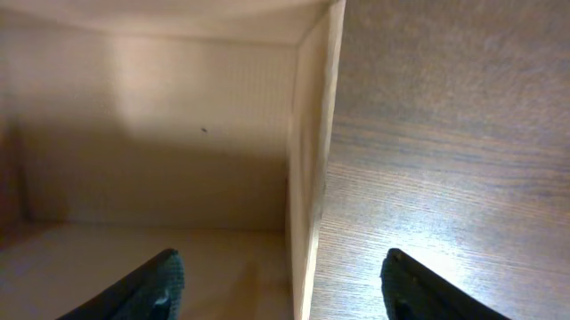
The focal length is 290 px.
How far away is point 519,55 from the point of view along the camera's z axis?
190 mm

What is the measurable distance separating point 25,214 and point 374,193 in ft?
0.83

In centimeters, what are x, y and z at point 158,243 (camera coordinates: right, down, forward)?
(-8.6, 5.6, 19.5)

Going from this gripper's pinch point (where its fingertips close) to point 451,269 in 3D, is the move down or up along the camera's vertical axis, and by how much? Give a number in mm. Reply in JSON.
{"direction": "down", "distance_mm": 55}

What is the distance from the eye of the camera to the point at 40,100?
18.7 cm

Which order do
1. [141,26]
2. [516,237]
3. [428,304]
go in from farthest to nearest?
1. [516,237]
2. [141,26]
3. [428,304]

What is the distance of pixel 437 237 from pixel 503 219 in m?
0.05

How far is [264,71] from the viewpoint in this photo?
18.7 centimetres

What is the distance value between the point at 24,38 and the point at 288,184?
18.9 cm

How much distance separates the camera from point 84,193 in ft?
0.67

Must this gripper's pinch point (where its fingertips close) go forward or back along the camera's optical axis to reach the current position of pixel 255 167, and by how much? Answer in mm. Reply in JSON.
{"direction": "forward", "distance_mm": 109}

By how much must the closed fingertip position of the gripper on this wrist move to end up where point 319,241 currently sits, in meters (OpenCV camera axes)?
(0.026, 0.028, 0.128)

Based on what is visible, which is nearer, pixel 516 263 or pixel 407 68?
pixel 407 68

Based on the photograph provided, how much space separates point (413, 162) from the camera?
8.17 inches

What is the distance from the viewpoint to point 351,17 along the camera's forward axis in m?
0.18

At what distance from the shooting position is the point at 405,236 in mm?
224

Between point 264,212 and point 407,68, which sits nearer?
point 407,68

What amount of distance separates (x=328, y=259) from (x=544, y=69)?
0.20 meters

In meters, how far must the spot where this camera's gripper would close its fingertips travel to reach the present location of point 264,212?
0.12

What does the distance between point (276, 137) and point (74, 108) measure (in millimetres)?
135

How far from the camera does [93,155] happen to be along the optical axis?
0.648 ft

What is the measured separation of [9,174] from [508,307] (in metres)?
0.40

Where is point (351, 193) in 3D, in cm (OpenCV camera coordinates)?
(4.8, 2.4, 21.2)

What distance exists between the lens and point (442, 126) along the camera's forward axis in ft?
0.66

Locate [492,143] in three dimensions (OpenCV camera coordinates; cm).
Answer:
(14.8, -1.3, 20.6)

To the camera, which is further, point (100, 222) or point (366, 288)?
point (366, 288)

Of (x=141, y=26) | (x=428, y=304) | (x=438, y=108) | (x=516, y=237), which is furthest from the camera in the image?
(x=516, y=237)
